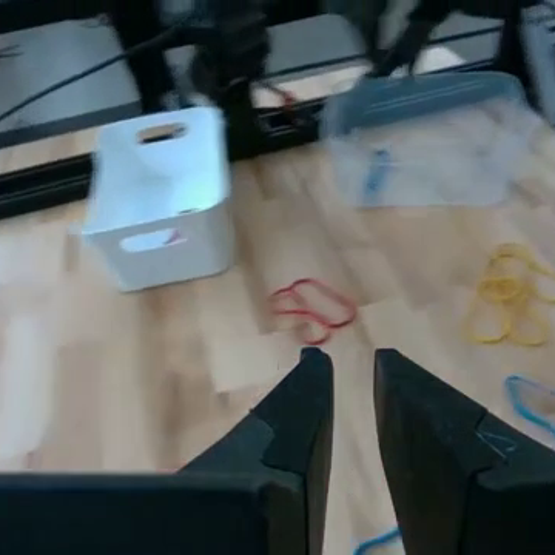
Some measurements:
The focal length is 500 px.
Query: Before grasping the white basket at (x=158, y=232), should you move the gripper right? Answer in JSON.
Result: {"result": false}
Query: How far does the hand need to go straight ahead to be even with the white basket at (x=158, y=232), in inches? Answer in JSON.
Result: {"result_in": 12.6}
